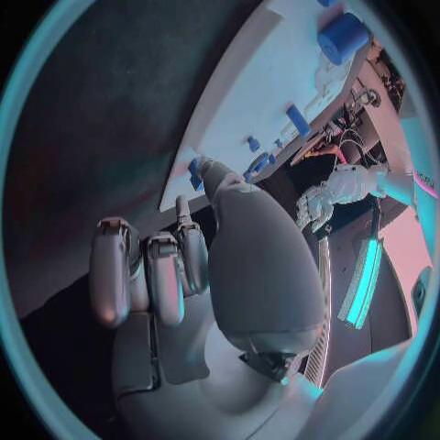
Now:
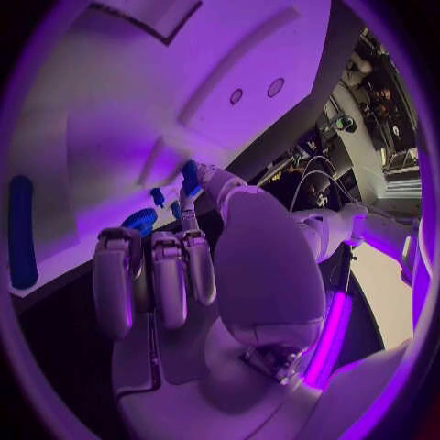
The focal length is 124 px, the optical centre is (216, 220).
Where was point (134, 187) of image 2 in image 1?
[278, 134]
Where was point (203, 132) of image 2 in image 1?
[306, 115]
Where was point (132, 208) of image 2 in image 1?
[266, 148]
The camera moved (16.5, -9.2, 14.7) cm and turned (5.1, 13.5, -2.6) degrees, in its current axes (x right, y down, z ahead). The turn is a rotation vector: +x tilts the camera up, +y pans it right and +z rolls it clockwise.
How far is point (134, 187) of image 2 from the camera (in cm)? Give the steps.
Match in image 1: (278, 134)
Lens distortion: too large to triangulate
Estimated depth ≈ 10.8 cm
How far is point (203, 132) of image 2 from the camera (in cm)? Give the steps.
Match in image 1: (306, 115)
Lens distortion: too large to triangulate
Estimated depth ≈ 9.9 cm
